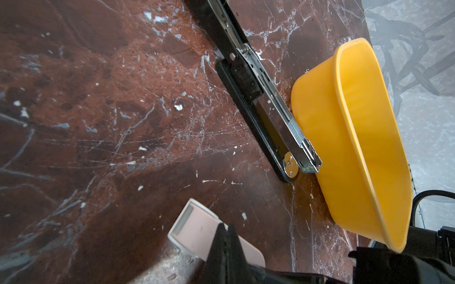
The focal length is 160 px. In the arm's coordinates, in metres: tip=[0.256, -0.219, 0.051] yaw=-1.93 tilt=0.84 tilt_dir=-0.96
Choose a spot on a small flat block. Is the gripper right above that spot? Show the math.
Small flat block: pixel (197, 233)
Where the gripper would land: (213, 226)
Offset right in the image ≈ -0.009 m
Offset up in the image ≈ -0.004 m
Image right, in the arm's axes = (cos(yaw), sin(yaw)) = (cos(-1.93), sin(-1.93)) = (-0.352, -0.936)
Image up, in the arm's axes = (-sin(yaw), cos(yaw)) = (0.936, -0.352)
Move = offset right * image right + offset up * image up = -0.009 * (-0.352, -0.936) + (-0.004) * (0.936, -0.352) = (-0.001, 0.010) m
Goal = tip + move = (0.256, -0.219) + (-0.001, 0.010) = (0.255, -0.209) m
Distance to move = sqrt((-0.001)^2 + 0.010^2) = 0.010 m
Lined up (within 0.02 m)? 0.010 < 0.02, so yes
